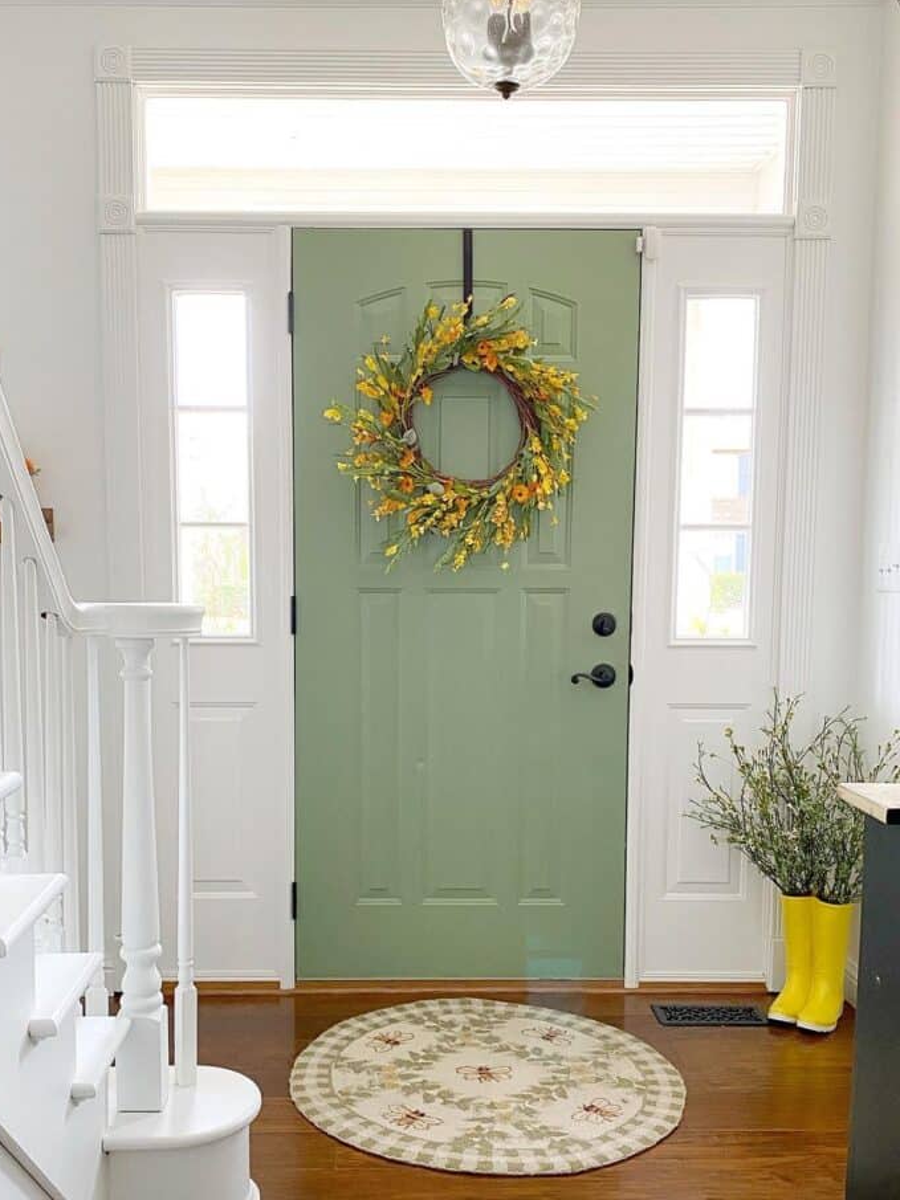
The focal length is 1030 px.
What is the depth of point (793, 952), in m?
2.87
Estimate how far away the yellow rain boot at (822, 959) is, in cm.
282.4
